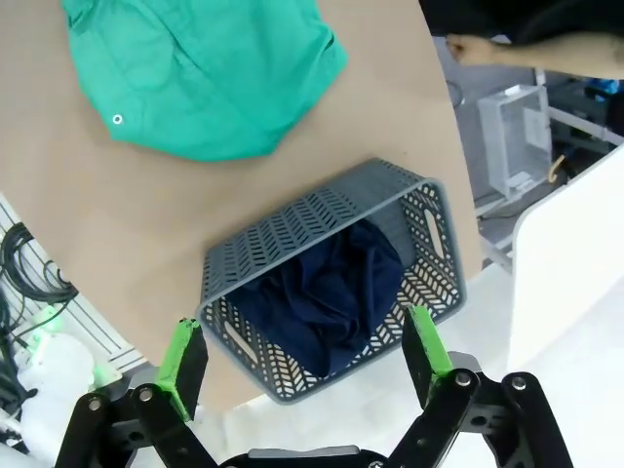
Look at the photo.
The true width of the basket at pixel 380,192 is 302 millimeters.
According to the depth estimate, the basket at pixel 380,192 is 376 millimeters from the camera.
